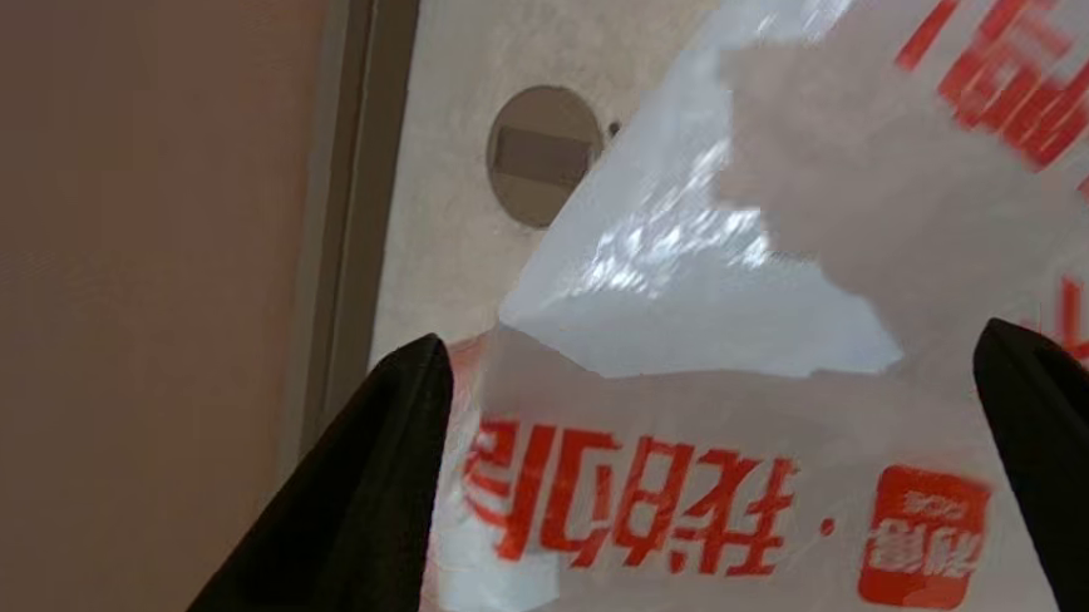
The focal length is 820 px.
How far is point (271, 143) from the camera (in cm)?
33.6
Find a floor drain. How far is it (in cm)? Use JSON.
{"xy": [542, 156], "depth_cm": 34.7}
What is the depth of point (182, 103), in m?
0.297
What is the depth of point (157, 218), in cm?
30.6
